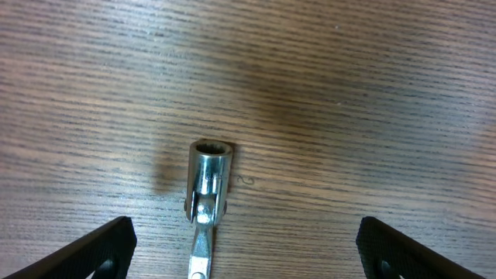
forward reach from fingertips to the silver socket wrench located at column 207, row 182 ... 0.008 m
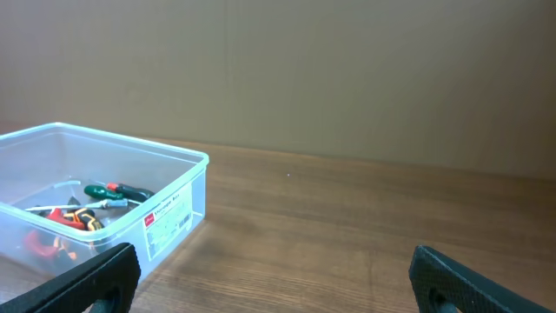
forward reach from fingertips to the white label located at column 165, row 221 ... 0.178 m
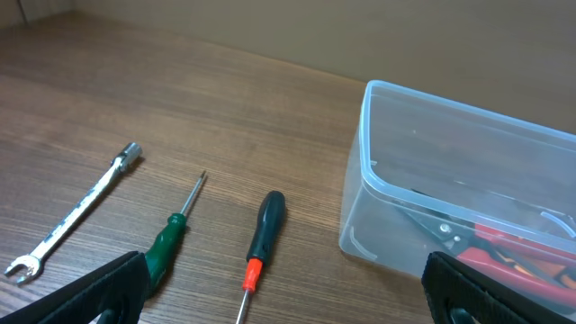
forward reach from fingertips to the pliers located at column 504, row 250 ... 0.084 m
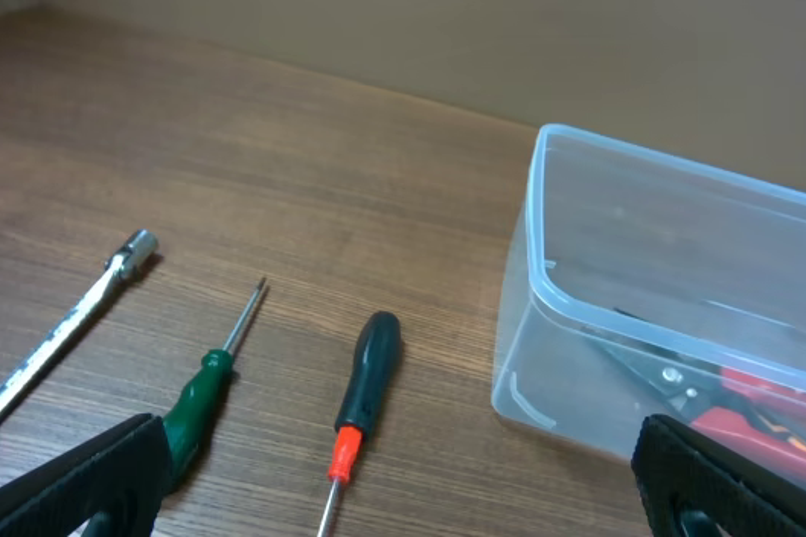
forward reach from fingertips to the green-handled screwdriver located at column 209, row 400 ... 0.109 m
